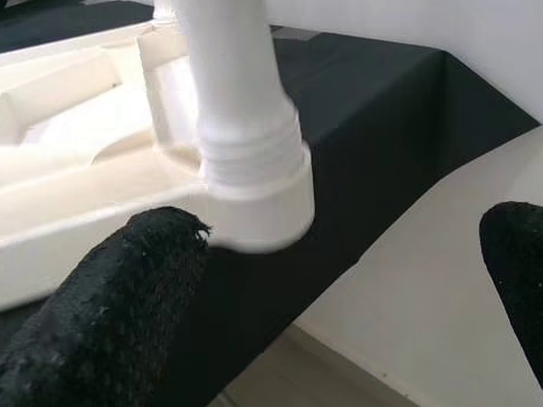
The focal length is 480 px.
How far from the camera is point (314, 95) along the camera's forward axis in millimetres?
371

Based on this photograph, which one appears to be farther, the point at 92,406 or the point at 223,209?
the point at 223,209

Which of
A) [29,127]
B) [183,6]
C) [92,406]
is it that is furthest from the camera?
[29,127]

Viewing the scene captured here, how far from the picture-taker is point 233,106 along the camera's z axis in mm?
216

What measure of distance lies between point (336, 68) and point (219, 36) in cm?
23.0

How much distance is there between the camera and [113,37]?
0.479 meters

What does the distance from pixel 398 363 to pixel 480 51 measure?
1.828 feet

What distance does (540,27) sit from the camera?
358 millimetres

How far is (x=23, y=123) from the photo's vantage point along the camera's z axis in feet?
1.289

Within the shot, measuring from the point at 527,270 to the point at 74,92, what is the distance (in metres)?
0.421

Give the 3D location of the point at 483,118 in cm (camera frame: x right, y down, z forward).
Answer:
(19.0, -7.7, 41.4)

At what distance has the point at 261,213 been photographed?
0.236 m

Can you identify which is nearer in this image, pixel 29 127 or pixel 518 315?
pixel 518 315

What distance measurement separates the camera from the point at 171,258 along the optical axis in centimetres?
8.5

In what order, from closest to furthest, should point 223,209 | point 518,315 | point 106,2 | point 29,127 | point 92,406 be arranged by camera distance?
1. point 92,406
2. point 518,315
3. point 223,209
4. point 29,127
5. point 106,2

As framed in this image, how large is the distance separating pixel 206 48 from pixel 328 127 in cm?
13.8

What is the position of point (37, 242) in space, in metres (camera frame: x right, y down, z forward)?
(-0.102, 0.017, 0.217)

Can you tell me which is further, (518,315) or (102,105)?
(102,105)

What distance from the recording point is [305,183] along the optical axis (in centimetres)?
24.6

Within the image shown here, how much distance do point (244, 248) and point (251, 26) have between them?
0.112 metres

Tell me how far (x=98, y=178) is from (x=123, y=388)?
190 millimetres

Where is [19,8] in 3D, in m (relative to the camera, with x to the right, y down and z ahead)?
(-0.436, -0.338, 0.842)

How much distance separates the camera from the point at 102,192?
0.780 ft
